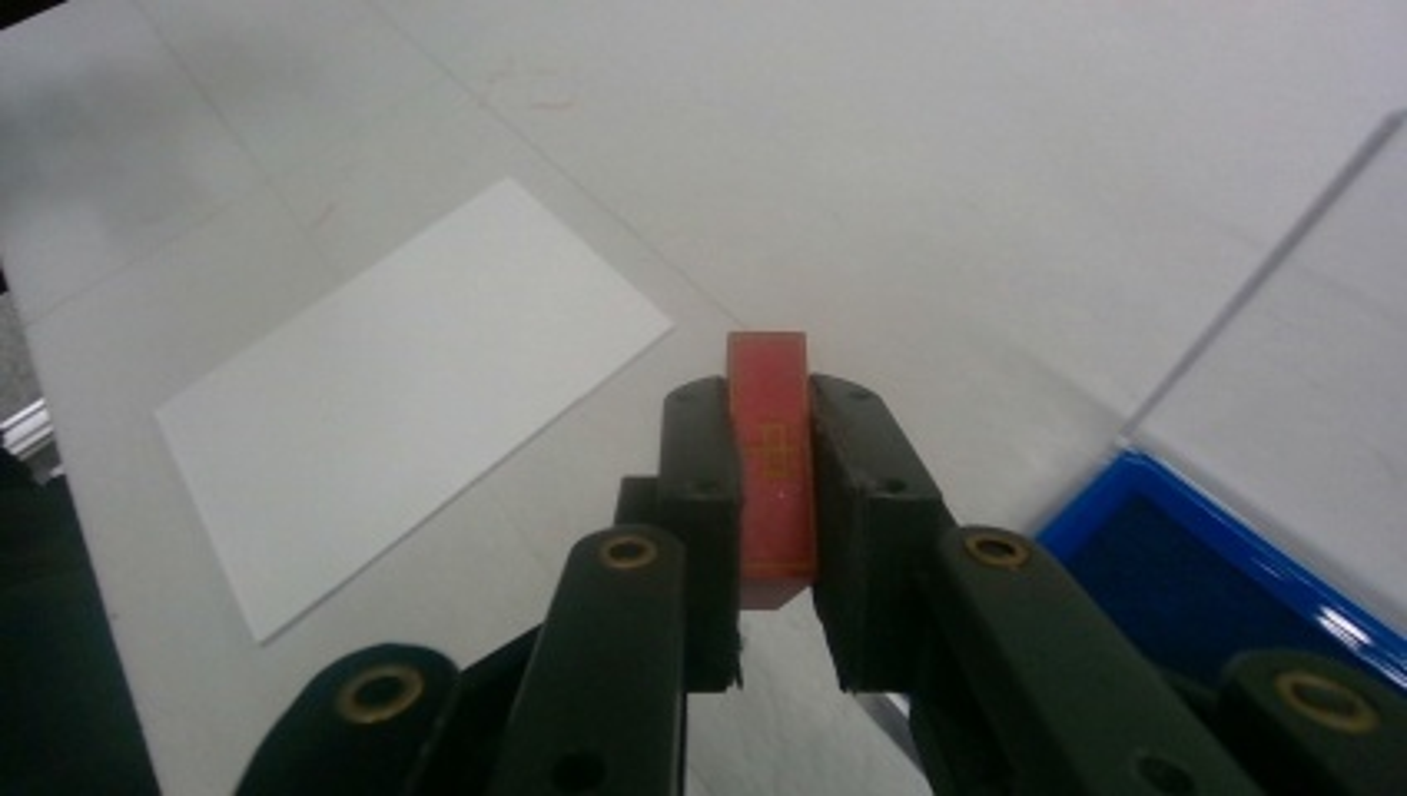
the paper at [340, 429] longest dimension - 14.9 cm
far object the paper at [340, 429] vs the red block at [768, 396] - The paper
straight-line distance the red block at [768, 396] to the paper at [340, 429] - 18.3 cm
